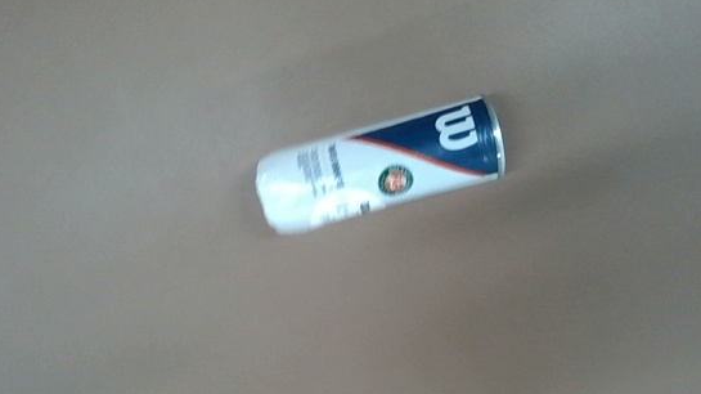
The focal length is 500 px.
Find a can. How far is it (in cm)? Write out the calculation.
Pixel: (320, 182)
Endpoints: (260, 199), (501, 134)
Span in the image = sqrt((501 - 260)^2 + (199 - 134)^2) = 250 px
True span: about 20.9 cm
Depth = focal length * true span / span in the image = 500 * 20.9 / 250 = 41.8 cm
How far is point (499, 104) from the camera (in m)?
0.470
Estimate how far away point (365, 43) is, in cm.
45.8
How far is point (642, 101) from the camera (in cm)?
46.7
